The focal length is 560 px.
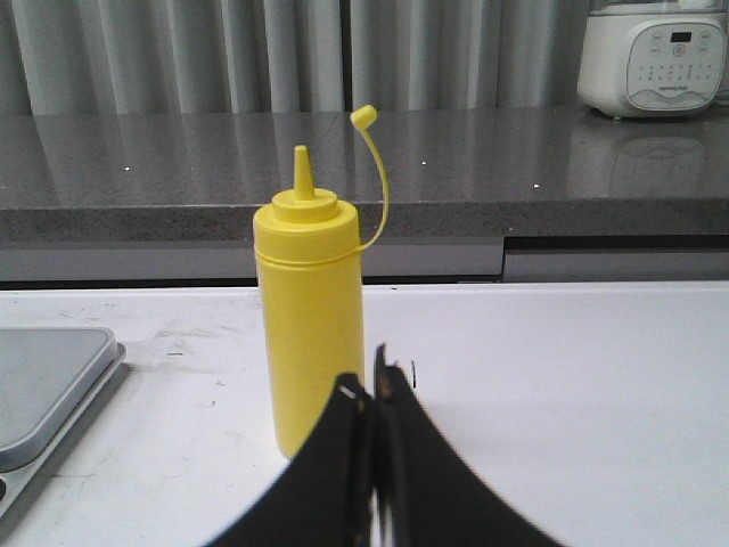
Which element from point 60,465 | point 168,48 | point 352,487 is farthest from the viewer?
point 168,48

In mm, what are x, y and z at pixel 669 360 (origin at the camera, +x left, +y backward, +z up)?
(-250, -459, -81)

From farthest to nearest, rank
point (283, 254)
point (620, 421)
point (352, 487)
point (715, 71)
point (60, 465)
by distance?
point (715, 71) → point (620, 421) → point (60, 465) → point (283, 254) → point (352, 487)

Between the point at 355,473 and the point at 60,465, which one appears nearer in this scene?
the point at 355,473

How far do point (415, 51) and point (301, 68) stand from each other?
233 millimetres

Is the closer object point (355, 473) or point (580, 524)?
point (355, 473)

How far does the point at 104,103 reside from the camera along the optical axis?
3.877 ft

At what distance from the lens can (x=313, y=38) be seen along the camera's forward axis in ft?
3.619

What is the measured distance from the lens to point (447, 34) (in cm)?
110.0

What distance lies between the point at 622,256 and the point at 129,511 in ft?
1.651

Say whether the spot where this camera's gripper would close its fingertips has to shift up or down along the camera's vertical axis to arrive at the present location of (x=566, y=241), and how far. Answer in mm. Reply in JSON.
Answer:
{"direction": "up", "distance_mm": 52}

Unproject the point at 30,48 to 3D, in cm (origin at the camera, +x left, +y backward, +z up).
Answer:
(64.6, -110.3, 41.3)

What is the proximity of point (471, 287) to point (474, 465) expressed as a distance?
255 mm

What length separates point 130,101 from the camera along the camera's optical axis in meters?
1.152

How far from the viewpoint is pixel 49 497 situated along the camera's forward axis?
0.344 meters

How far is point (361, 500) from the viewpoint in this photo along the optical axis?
7.4cm

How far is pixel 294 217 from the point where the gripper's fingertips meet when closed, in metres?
0.202

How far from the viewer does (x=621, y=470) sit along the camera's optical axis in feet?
1.155

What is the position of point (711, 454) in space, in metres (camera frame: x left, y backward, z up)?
(-0.224, -0.362, -0.124)

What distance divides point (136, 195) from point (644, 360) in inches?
20.52

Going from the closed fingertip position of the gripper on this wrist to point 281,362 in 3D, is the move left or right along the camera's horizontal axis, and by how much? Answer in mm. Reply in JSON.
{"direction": "left", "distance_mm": 50}

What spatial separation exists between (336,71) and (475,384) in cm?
83.5

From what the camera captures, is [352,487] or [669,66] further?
[669,66]

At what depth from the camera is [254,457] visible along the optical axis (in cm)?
37.2

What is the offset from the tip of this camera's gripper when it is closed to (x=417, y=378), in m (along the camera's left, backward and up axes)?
(-0.042, -0.330, -0.062)

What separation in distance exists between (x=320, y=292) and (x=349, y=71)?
2.987 feet

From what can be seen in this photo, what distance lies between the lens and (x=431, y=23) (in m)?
1.073
